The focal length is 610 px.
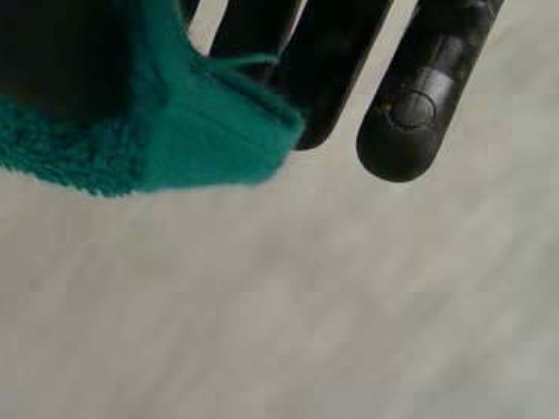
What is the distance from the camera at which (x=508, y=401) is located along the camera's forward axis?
0.640m

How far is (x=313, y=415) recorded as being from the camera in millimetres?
577

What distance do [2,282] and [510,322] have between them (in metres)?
0.489

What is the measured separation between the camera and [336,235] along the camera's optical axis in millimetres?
596

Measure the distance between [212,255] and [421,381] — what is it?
23.6 centimetres

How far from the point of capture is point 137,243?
53.8 centimetres

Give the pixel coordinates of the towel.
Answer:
[186,130]

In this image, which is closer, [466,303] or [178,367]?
[178,367]

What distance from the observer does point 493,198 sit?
2.145 feet

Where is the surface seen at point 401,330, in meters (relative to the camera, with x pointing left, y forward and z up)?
(-0.115, 0.611, -0.115)

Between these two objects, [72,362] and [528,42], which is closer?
[72,362]

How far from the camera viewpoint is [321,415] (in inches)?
22.82

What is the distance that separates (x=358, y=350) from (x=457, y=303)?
0.374ft

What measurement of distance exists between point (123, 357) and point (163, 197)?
145 millimetres

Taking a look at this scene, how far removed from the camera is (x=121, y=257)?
1.751 feet

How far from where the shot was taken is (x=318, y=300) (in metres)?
0.586

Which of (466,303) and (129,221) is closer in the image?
(129,221)

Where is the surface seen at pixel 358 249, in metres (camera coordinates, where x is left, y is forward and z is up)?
(-0.074, 0.603, -0.038)
